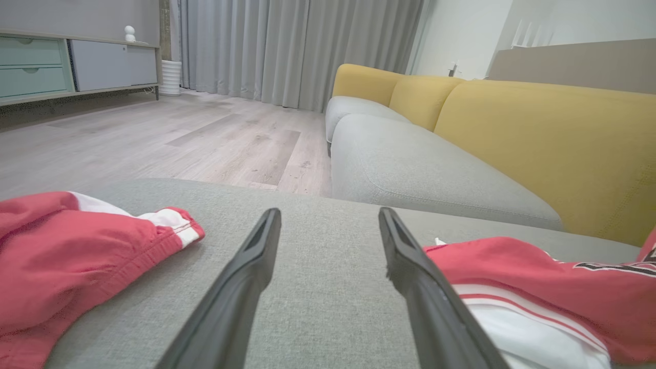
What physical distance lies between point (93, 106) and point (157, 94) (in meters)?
0.669

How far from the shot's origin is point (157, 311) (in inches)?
6.95

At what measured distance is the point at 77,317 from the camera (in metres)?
0.156

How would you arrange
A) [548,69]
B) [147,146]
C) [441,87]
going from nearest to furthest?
[548,69] → [147,146] → [441,87]

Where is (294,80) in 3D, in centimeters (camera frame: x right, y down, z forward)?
(-45.1, -155.4, 335.6)

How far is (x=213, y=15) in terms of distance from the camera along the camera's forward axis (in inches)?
119.77

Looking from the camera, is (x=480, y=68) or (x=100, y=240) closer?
(x=100, y=240)

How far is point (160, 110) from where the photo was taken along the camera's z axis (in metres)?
2.122

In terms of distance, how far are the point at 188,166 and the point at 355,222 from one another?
1.190 m

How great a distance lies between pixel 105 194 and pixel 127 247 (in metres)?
0.199

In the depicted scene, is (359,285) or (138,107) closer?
(359,285)

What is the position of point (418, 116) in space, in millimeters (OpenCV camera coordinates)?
(652, -569, 1793)

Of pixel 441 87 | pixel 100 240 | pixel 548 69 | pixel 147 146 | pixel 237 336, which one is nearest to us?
pixel 237 336

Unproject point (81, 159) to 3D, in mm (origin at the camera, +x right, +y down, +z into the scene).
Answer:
(-1141, -167, 1115)

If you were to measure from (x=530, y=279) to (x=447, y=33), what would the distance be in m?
2.759

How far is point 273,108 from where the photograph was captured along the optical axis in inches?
123.78

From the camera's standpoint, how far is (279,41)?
3158 millimetres

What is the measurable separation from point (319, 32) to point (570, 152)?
3234 mm

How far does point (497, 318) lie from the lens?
0.611ft

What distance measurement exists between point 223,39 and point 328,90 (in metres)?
1.483

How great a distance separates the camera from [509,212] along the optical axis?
1.950 feet

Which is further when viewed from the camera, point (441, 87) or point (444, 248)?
point (441, 87)

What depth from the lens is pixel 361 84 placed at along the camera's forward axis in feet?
8.534
